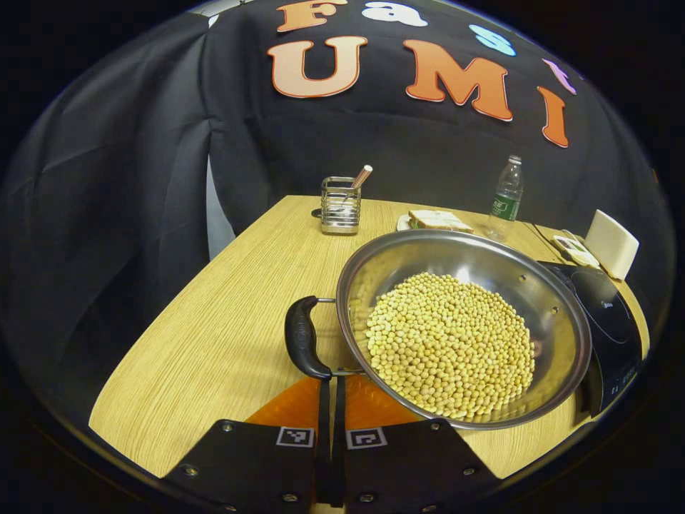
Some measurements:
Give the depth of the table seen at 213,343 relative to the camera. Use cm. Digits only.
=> 20.8
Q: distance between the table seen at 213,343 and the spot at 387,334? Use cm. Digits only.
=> 19.2
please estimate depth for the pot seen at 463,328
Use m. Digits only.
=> 0.230
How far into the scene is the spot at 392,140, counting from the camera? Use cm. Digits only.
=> 58.9
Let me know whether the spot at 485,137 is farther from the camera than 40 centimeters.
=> Yes.
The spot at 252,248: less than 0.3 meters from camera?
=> No.
